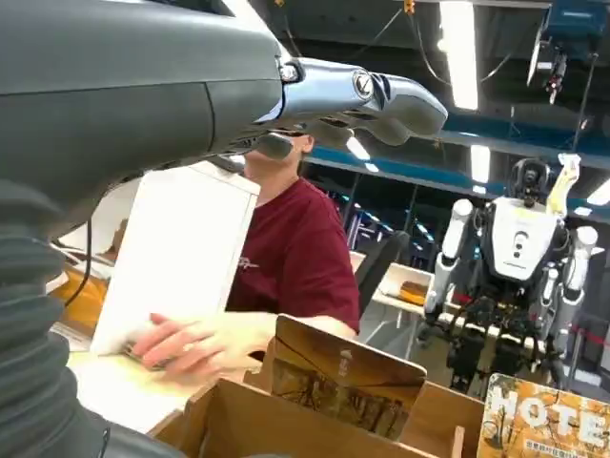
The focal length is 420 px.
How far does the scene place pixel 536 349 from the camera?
5.780 ft

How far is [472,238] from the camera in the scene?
1.890m

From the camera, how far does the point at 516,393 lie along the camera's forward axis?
14.9 cm

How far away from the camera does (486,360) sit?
71.34 inches

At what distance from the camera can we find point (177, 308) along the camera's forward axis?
0.542m

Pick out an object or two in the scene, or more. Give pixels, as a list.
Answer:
- cards (342, 375)

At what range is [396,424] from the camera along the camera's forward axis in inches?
5.42
